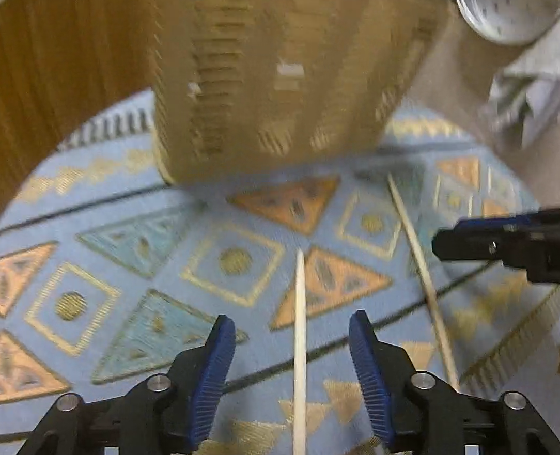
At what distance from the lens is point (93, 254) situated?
0.541 ft

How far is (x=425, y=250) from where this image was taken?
0.219 m

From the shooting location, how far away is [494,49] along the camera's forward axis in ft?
1.574

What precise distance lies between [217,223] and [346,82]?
0.390 ft

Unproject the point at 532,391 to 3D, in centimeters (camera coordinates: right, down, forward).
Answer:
(20.1, 12.9, 16.8)

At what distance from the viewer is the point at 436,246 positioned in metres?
0.163

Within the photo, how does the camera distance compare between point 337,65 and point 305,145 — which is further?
point 305,145

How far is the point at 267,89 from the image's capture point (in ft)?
0.539

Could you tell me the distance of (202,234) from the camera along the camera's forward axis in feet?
0.618

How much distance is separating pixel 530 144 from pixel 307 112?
0.540 metres

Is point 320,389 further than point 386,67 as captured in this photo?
No

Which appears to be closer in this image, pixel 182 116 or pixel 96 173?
pixel 182 116

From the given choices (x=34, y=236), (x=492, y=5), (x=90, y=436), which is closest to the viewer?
(x=90, y=436)

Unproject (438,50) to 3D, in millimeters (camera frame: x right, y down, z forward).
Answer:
(388, -448, 631)

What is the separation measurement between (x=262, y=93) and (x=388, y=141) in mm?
162

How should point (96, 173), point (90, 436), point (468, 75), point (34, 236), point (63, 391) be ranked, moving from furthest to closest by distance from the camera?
point (468, 75), point (96, 173), point (34, 236), point (63, 391), point (90, 436)

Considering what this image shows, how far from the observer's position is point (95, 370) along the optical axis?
13.2 centimetres

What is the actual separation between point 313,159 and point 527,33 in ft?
1.816

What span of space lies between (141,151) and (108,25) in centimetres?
80.6

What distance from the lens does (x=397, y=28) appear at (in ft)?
0.497

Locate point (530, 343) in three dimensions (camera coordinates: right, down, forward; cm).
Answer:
(21.1, 9.5, 19.3)

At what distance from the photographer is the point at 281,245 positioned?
196mm

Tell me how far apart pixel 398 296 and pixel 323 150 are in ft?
0.390
